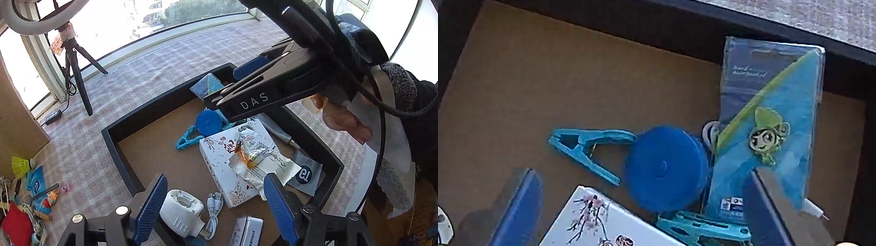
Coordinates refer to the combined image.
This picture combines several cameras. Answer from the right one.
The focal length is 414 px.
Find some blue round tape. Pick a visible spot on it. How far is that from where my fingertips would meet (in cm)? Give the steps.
Where the fingertips would meet: at (646, 179), depth ~ 12.9 cm
Blue round tape: at (667, 166), depth ~ 23.1 cm
Forward = object depth - fingertip depth = 23.1 - 12.9 = 10.2 cm
Right of the fingertips ~ 1.3 cm
Down from the fingertips ~ 2.1 cm
Total distance = sqrt(forward**2 + right**2 + down**2) = sqrt(10.2**2 + 1.3**2 + 2.1**2) = 10.5 cm
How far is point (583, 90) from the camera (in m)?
0.266
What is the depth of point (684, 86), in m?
0.267
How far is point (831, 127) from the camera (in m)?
0.254
